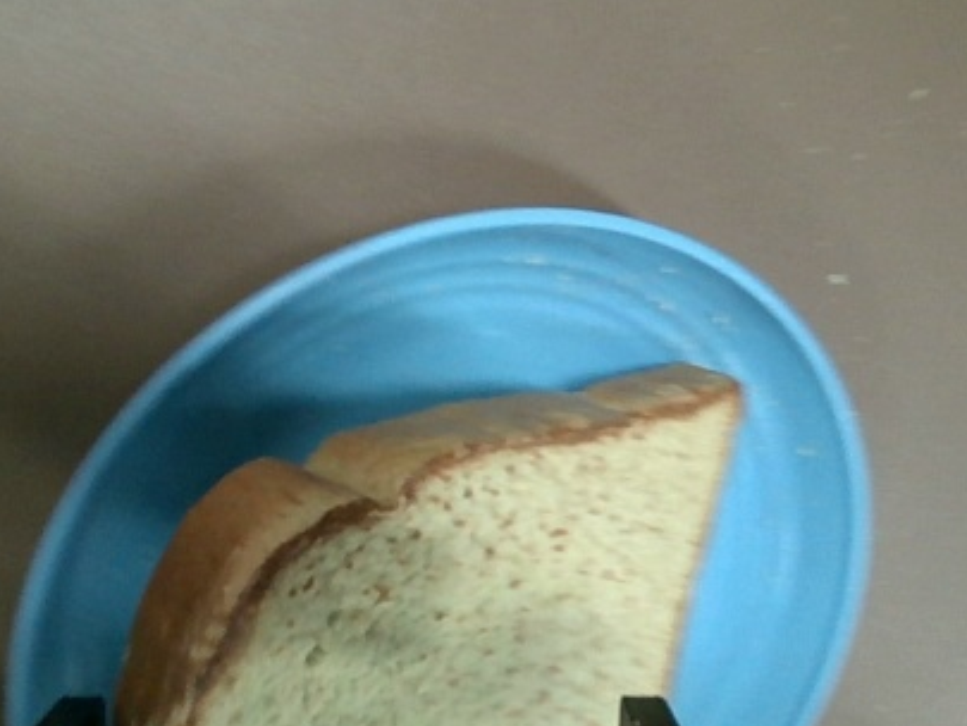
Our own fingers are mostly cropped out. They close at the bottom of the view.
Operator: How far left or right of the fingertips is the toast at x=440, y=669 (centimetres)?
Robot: 1.3 centimetres to the right
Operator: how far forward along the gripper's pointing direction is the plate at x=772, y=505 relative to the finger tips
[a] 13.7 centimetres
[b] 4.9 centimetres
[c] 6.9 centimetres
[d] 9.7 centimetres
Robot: [c] 6.9 centimetres
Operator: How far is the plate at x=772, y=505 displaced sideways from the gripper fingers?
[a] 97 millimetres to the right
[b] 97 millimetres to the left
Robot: [a] 97 millimetres to the right
